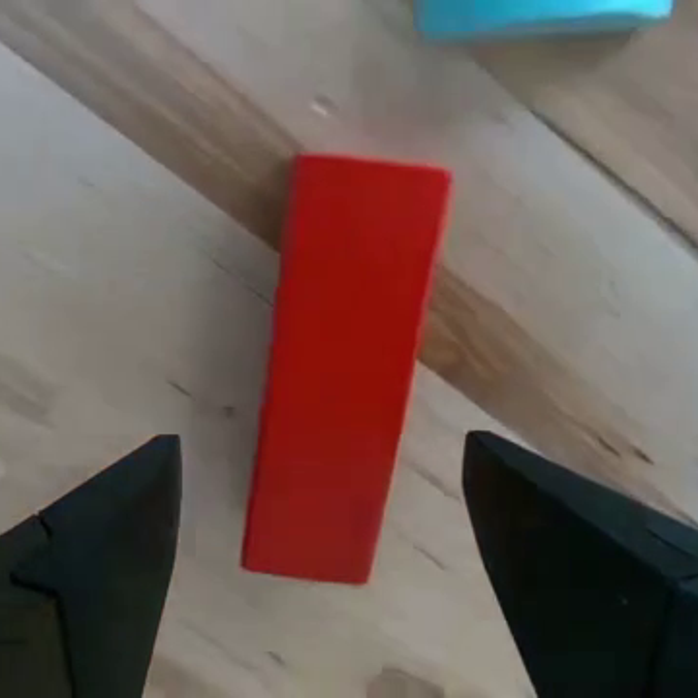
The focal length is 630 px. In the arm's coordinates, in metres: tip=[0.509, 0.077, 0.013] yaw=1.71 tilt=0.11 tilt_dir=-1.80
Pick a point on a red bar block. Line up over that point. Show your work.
Red bar block: pixel (346, 369)
Where the gripper would land: (331, 456)
Gap right in the image: about 0.001 m
Gap up in the image: about 0.017 m
Image right, in the arm's axes = (cos(yaw), sin(yaw)) = (cos(1.71), sin(1.71)) = (-0.139, 0.990)
Image up, in the arm's axes = (-sin(yaw), cos(yaw)) = (-0.990, -0.139)
Move = gap right * image right + gap up * image up = 0.001 * (-0.139, 0.990) + 0.017 * (-0.990, -0.139) = (-0.017, -0.001) m
Target = tip + move = (0.509, 0.077) + (-0.017, -0.001) = (0.492, 0.076) m
Distance to move = sqrt((-0.017)^2 + (-0.001)^2) = 0.017 m
Lined up before moving (within 0.02 m)? 0.017 < 0.02, so yes
